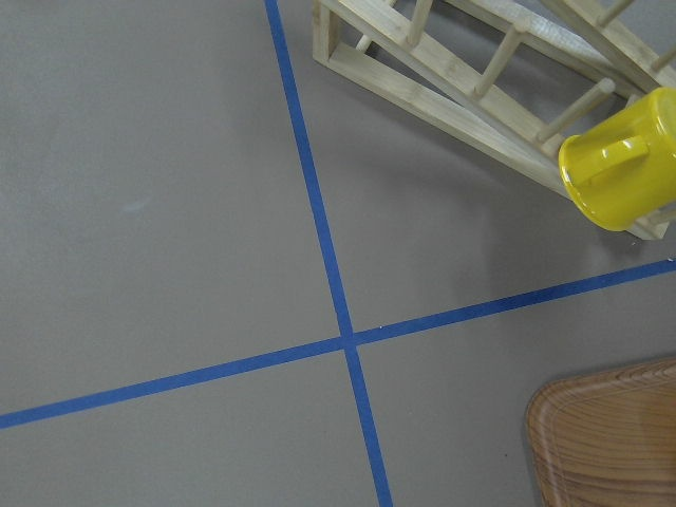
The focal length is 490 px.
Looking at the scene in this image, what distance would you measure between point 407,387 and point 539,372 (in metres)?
0.103

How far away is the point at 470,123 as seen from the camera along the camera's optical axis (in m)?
0.390

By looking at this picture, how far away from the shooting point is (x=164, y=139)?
0.398m

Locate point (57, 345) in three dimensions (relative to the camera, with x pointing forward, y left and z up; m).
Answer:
(0.378, 0.217, -0.070)

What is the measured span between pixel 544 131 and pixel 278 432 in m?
0.291

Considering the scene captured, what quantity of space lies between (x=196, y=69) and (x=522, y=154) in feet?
0.891

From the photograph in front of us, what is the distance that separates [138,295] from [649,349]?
1.317 ft

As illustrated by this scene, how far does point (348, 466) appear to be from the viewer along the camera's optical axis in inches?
14.56

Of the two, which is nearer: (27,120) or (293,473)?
(293,473)

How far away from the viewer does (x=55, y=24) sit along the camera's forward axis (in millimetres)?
408

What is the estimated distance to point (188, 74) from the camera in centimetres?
40.4

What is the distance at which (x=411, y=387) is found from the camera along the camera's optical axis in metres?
0.377

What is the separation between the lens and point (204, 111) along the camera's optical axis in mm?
401

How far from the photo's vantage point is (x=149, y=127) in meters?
0.399

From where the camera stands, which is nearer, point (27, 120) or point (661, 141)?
point (661, 141)

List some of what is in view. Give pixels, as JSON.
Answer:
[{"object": "wooden rack", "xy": [444, 96]}]

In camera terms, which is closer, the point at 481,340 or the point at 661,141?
the point at 661,141

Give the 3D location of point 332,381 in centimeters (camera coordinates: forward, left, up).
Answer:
(37.7, 0.4, -9.7)
